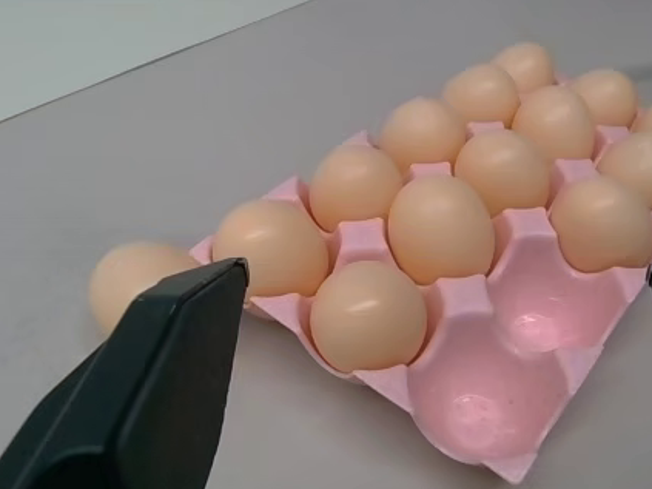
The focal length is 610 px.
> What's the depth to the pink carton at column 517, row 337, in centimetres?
22.5 centimetres
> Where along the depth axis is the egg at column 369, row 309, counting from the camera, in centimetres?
18.4 centimetres
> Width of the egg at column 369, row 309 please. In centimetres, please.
3.6 centimetres
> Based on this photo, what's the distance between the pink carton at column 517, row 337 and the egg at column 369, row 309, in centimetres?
6.9 centimetres
